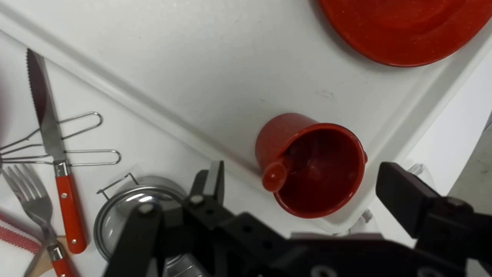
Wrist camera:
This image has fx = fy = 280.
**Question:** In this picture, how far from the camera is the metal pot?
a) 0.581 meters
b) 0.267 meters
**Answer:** b) 0.267 meters

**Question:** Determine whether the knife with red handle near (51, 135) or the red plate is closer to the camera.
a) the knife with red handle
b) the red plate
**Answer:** a) the knife with red handle

